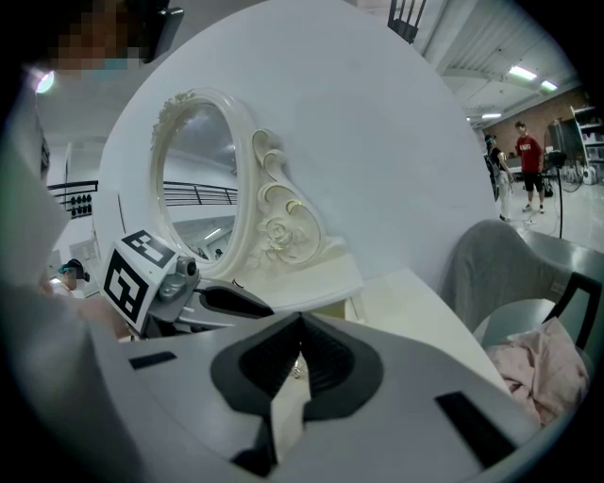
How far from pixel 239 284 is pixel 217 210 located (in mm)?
5160

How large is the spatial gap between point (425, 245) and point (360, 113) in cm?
34.3

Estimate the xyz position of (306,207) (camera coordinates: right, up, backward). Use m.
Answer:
(0.003, 0.069, -0.277)

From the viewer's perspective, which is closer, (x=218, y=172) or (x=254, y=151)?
(x=254, y=151)

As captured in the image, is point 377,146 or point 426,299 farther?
point 377,146

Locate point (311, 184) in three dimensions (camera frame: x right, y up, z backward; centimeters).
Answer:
(1.6, 13.1, -30.8)

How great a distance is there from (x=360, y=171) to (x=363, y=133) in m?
0.091

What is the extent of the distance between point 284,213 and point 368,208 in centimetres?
18.4

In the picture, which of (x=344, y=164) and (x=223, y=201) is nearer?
(x=344, y=164)

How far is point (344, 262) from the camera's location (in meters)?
0.260

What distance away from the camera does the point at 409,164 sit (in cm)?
25.3

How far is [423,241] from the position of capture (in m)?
0.279

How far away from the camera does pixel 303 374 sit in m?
0.135

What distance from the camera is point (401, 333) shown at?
158 millimetres

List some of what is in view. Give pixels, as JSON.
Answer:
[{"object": "grey chair", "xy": [514, 283]}]

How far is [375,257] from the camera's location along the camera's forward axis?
0.310 metres

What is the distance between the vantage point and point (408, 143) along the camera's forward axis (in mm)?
241

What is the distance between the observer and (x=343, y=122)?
0.261m
